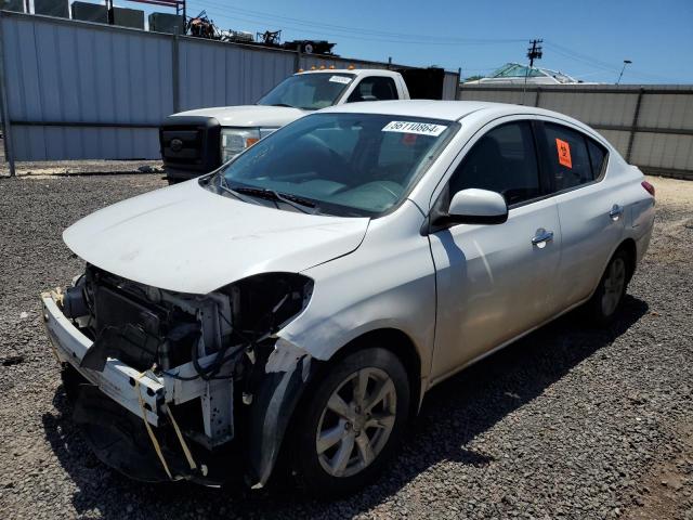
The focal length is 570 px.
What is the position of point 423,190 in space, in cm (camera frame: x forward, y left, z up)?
(289, -39, 36)

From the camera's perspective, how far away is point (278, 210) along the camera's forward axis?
2.90 m

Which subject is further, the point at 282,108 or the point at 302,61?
the point at 302,61

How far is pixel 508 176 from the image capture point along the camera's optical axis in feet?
11.5

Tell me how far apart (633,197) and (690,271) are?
286cm

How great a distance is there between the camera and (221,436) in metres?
2.32

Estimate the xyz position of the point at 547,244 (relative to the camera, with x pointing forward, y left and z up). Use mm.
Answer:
(3539, -1250, 98)

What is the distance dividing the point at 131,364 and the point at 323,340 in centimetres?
85

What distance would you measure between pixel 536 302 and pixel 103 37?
11.3m

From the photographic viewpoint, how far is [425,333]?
2.78 metres

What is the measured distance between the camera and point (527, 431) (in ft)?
10.8

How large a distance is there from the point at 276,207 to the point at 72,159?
1059 centimetres

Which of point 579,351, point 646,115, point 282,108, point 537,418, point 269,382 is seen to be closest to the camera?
point 269,382

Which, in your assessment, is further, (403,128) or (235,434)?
(403,128)

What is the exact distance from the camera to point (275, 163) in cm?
359

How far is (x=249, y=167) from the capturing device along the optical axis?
12.0ft

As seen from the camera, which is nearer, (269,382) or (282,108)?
(269,382)

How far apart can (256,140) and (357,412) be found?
5.26 m

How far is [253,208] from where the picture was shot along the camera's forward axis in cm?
295

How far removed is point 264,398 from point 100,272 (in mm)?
1138

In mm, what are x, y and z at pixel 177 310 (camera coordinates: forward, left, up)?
(2471, 736, -219)

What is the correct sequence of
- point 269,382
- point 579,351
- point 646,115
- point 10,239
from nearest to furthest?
1. point 269,382
2. point 579,351
3. point 10,239
4. point 646,115

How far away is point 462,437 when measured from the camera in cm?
321
